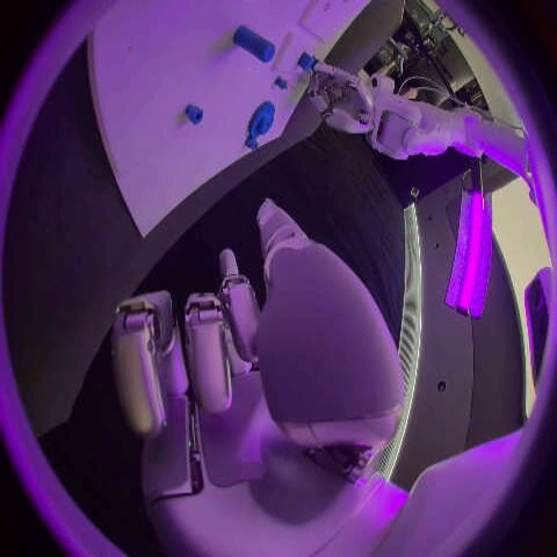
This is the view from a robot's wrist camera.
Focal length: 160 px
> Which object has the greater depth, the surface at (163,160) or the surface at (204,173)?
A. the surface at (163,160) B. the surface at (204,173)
B
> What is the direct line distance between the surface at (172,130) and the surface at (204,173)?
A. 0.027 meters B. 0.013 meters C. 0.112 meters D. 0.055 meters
C
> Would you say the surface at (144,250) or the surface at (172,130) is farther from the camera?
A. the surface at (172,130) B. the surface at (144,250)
B
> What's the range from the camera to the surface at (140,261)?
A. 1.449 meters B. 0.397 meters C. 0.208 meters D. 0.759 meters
C
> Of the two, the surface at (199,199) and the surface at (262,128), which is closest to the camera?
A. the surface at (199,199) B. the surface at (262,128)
B
